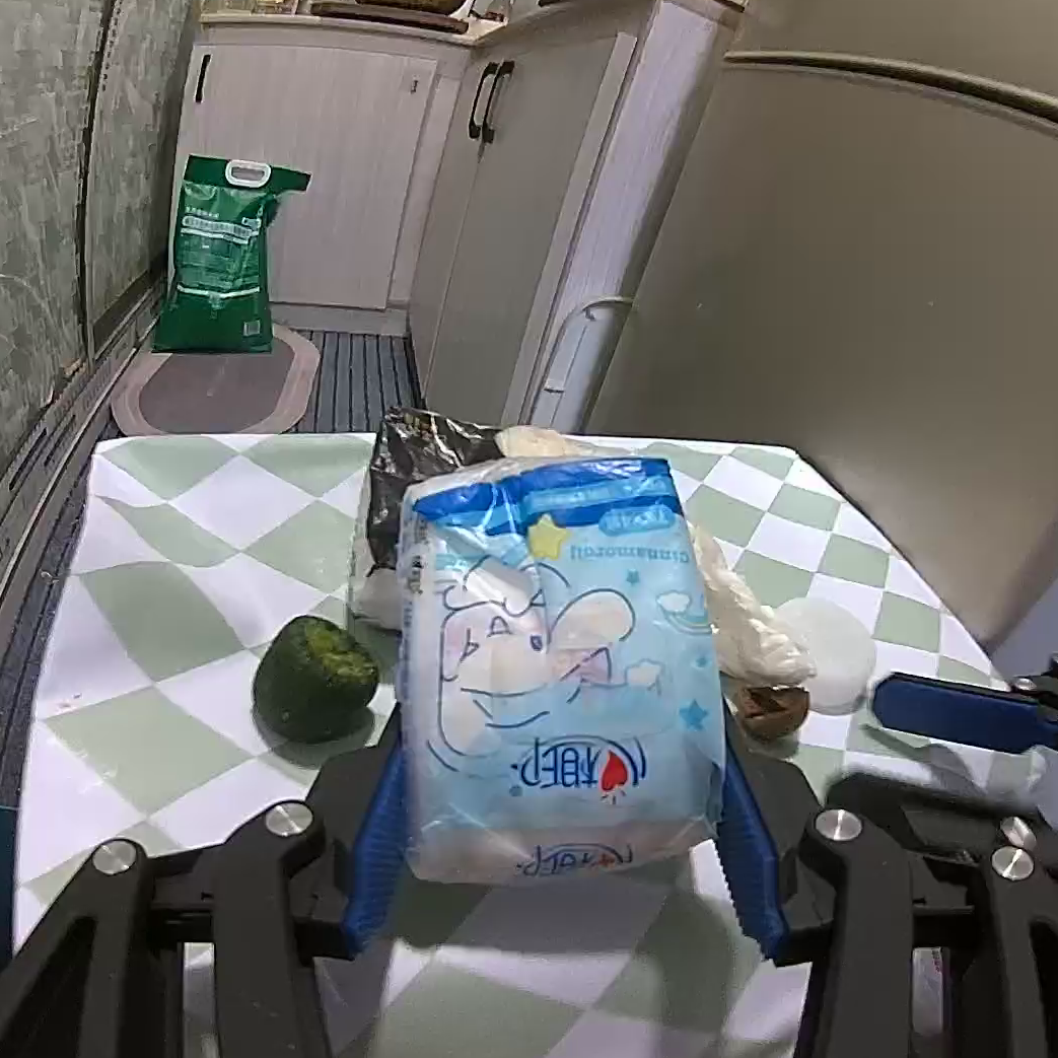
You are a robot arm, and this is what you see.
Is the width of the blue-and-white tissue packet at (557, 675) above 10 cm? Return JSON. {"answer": false}
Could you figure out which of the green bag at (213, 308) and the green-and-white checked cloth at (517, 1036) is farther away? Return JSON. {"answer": "green bag"}
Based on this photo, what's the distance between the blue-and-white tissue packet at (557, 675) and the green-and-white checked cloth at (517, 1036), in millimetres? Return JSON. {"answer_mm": 68}
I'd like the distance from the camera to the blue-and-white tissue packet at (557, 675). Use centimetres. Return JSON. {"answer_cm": 9.9}
